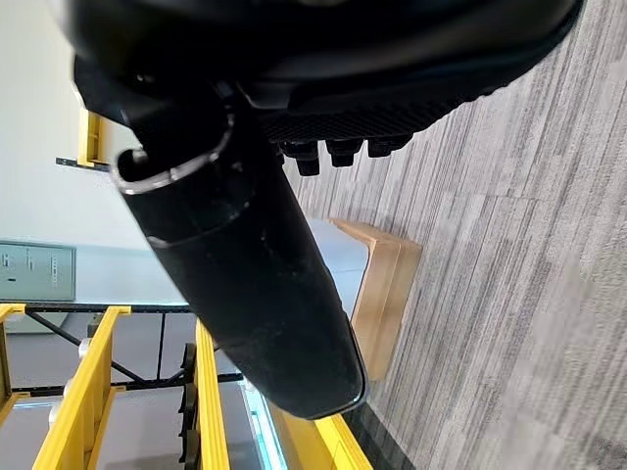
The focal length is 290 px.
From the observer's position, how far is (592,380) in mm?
532

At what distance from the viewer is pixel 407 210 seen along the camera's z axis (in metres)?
1.017

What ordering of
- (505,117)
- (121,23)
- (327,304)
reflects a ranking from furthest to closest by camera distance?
(505,117), (327,304), (121,23)

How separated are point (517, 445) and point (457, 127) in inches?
32.25

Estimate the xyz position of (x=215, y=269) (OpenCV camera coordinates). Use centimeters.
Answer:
(-2.1, 0.6, 6.2)

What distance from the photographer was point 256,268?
64 mm

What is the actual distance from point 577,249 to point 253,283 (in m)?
0.740

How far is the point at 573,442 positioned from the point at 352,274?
58.6 cm

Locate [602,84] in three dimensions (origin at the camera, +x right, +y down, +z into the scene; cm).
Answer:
(56.2, -31.0, 55.7)

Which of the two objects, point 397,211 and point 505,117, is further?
point 397,211

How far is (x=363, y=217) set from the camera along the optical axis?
49.22 inches

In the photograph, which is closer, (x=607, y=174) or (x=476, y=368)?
(x=607, y=174)

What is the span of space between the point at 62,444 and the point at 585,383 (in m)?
1.193

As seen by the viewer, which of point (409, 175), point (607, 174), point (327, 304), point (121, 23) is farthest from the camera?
point (409, 175)

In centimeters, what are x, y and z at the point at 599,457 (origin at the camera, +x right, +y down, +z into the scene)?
(51.1, 38.5, 50.4)

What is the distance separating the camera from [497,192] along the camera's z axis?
28.97 inches

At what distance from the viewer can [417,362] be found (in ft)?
2.970

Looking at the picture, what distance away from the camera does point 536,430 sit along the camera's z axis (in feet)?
1.982

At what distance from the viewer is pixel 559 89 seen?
62.7 cm

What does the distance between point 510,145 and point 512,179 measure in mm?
88

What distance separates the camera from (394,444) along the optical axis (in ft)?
3.116

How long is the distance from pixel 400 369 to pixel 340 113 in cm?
104.6

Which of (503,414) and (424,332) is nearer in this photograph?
(503,414)
